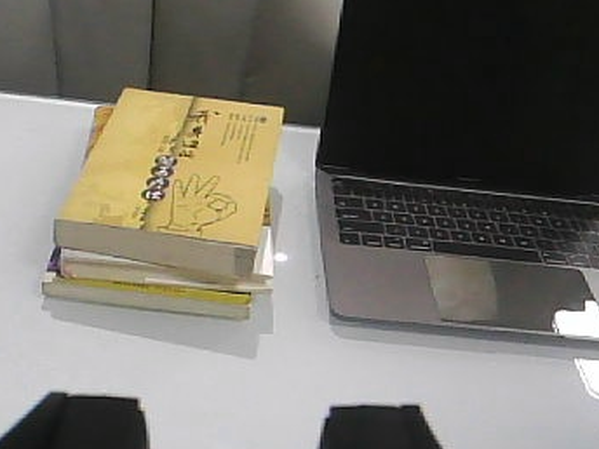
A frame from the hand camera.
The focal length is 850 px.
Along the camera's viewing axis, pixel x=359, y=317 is 64.1 centimetres out.
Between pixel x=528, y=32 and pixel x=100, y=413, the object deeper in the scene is pixel x=528, y=32.
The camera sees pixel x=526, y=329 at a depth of 66.2 centimetres.
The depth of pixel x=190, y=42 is 111.2 centimetres.
